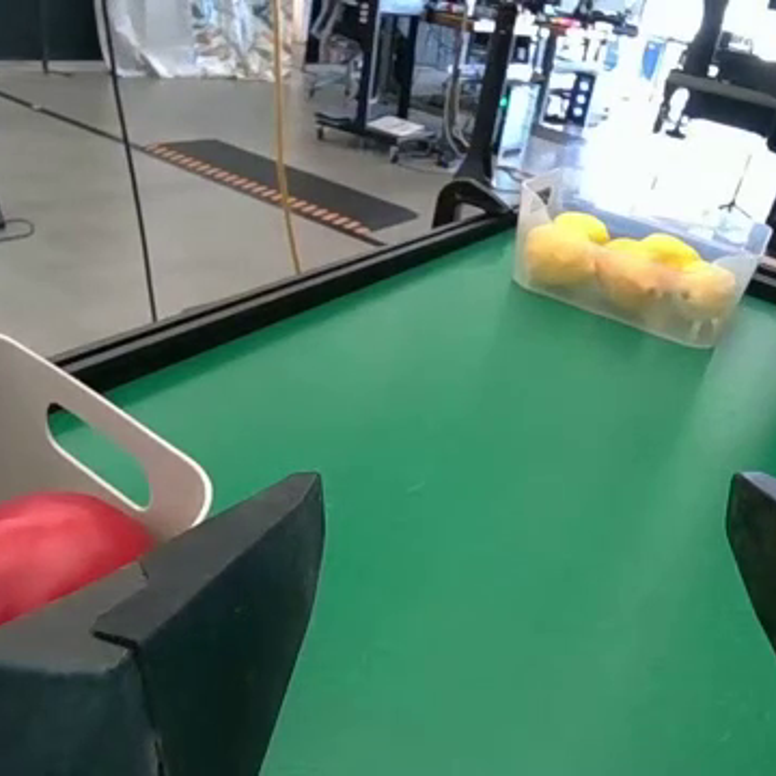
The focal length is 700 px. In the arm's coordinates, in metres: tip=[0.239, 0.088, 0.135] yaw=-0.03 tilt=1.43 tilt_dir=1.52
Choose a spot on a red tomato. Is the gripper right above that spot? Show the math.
Red tomato: pixel (44, 542)
Going straight down, the gripper lands: below the picture
Gap right in the picture ≈ -0.111 m
Gap up in the picture ≈ 0.056 m
Picture right, in the arm's axes = (cos(yaw), sin(yaw)) = (cos(-0.03), sin(-0.03)) = (1.000, -0.030)
Picture up, in the arm's axes = (-sin(yaw), cos(yaw)) = (0.030, 1.000)
Move = gap right × picture right + gap up × picture up = -0.111 × (1.000, -0.030) + 0.056 × (0.030, 1.000) = (-0.109, 0.059) m
Target = tip + move = (0.239, 0.088) + (-0.109, 0.059) = (0.130, 0.147) m
Distance to move = √((-0.109)² + 0.059²) = 0.124 m
Lined up (within 0.02 m)? 0.124 ≥ 0.02, so no
